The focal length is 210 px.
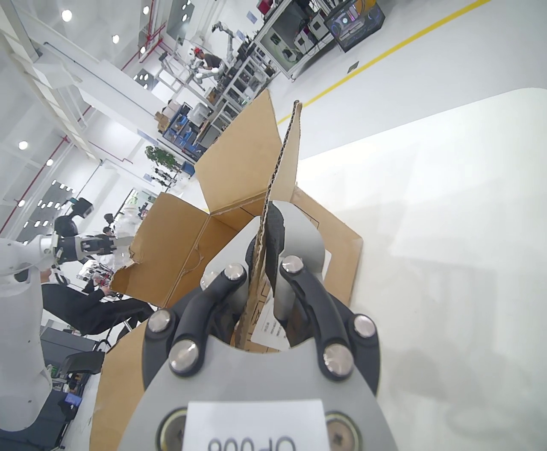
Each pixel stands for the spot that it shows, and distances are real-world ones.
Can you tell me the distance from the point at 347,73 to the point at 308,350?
2.603 meters

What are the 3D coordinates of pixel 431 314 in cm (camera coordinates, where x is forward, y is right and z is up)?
(21.1, 18.0, -10.5)

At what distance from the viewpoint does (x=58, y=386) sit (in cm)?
353.8

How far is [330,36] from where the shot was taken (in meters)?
2.532

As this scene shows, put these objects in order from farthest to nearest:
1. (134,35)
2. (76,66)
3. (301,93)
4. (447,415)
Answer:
(134,35) > (76,66) > (301,93) > (447,415)

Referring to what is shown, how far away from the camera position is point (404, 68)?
1.360 metres

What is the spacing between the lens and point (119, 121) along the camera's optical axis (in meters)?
5.961

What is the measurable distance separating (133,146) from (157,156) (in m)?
1.105

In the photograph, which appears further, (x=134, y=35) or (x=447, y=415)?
(x=134, y=35)

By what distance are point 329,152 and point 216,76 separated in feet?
17.661

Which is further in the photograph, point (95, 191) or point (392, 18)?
point (95, 191)

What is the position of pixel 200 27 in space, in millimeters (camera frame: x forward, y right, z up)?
(5270, -1802, 5201)

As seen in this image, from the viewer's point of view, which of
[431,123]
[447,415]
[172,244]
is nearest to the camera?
[447,415]

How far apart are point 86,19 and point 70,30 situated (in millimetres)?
444

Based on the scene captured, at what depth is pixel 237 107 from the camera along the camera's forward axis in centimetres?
496.7

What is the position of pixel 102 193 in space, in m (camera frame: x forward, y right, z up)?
(6.589, -5.406, 0.815)

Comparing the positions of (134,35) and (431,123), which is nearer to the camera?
(431,123)

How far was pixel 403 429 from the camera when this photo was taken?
0.591ft

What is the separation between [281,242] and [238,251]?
0.021m

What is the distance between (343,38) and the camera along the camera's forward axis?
2.163 metres

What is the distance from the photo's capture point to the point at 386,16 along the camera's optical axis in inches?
74.91

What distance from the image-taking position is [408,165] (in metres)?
0.318

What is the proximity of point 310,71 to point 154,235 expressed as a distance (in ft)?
11.103
